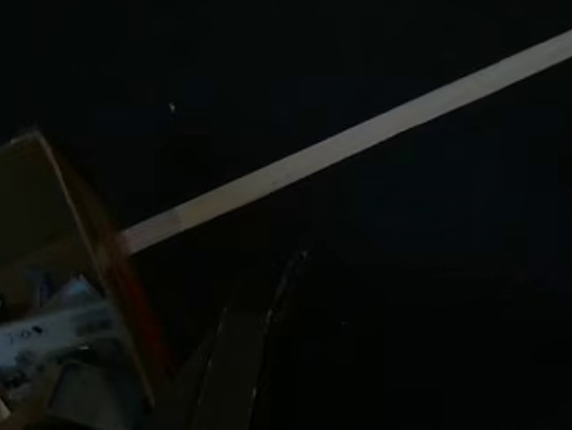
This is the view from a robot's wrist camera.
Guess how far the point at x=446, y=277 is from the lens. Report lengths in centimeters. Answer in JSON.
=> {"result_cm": 69.3}
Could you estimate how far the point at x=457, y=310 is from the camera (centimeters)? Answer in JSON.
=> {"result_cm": 68.1}
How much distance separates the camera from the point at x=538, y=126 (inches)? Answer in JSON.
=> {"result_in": 29.0}
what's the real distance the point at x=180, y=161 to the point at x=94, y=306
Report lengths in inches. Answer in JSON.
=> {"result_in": 7.6}
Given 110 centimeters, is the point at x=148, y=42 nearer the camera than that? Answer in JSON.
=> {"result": true}
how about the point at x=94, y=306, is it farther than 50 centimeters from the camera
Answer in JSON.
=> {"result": true}
